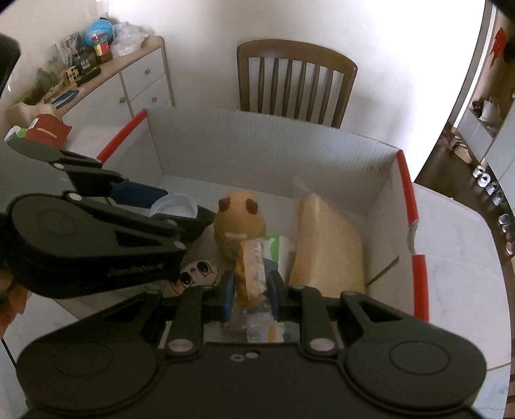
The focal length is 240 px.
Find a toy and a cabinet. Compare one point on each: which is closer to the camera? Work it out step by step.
Toy: pixel (240, 222), depth ≈ 18.9 cm
Cabinet: pixel (142, 83), depth ≈ 73.7 cm
Compare the depths: 18.9 < 73.7
Closer to the camera: toy
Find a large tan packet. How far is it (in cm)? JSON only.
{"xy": [325, 245], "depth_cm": 18.3}
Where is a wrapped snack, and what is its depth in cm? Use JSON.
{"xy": [249, 274], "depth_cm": 14.0}
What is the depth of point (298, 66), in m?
0.773
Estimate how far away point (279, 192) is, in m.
0.280
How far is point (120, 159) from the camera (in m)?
0.211
